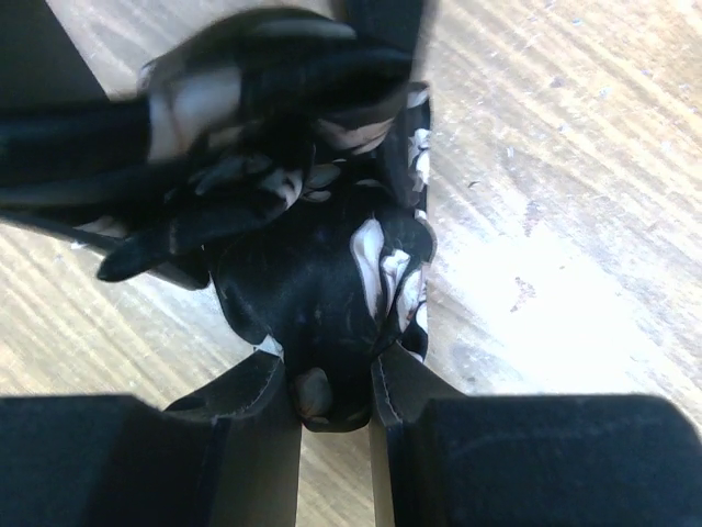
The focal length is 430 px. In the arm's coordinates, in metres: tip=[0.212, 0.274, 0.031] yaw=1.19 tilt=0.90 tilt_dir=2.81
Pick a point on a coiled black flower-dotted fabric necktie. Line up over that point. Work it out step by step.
Coiled black flower-dotted fabric necktie: at (261, 167)
Where the gripper would land: (336, 322)
Offset right in the image: about -0.006 m
Offset up in the image: about 0.036 m
Image right, in the arm's axes = (cos(yaw), sin(yaw)) = (cos(1.19), sin(1.19)) = (0.372, 0.928)
Image up, in the arm's axes = (-sin(yaw), cos(yaw)) = (-0.928, 0.372)
Move = offset right * image right + offset up * image up = -0.006 * (0.372, 0.928) + 0.036 * (-0.928, 0.372) = (-0.036, 0.008) m
Goal = tip + move = (0.212, 0.274) + (-0.036, 0.008) = (0.176, 0.282) m
Length of the move = sqrt((-0.036)^2 + 0.008^2) = 0.037 m
Lined up already (within 0.02 m)? 0.037 >= 0.02, so no
